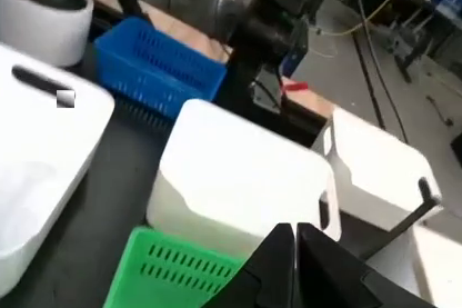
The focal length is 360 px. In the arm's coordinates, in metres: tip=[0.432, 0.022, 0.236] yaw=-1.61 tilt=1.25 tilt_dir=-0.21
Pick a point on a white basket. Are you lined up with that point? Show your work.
White basket: at (4, 146)
Going straight down, the gripper lands: below the image
Offset right in the image ≈ -0.182 m
Offset up in the image ≈ 0.210 m
Image right, in the arm's axes = (cos(yaw), sin(yaw)) = (cos(-1.61), sin(-1.61)) = (-0.039, -0.999)
Image up, in the arm's axes = (-sin(yaw), cos(yaw)) = (0.999, -0.039)
Move = offset right * image right + offset up * image up = -0.182 * (-0.039, -0.999) + 0.210 * (0.999, -0.039) = (0.217, 0.174) m
New position = tip + move = (0.432, 0.022) + (0.217, 0.174) = (0.649, 0.196) m
Distance to move = sqrt(0.217^2 + 0.174^2) = 0.278 m
Lined up (within 0.02 m)? 0.278 >= 0.02, so no
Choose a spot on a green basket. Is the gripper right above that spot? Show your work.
Green basket: at (172, 274)
Going straight down, the gripper lands: below the image
Offset right in the image ≈ 0.001 m
Offset up in the image ≈ 0.120 m
Image right, in the arm's axes = (cos(yaw), sin(yaw)) = (cos(-1.61), sin(-1.61)) = (-0.039, -0.999)
Image up, in the arm's axes = (-sin(yaw), cos(yaw)) = (0.999, -0.039)
Move = offset right * image right + offset up * image up = 0.001 * (-0.039, -0.999) + 0.120 * (0.999, -0.039) = (0.120, -0.006) m
New position = tip + move = (0.432, 0.022) + (0.120, -0.006) = (0.552, 0.016) m
Distance to move = sqrt(0.120^2 + (-0.006)^2) = 0.120 m
Lined up (within 0.02 m)? 0.120 >= 0.02, so no
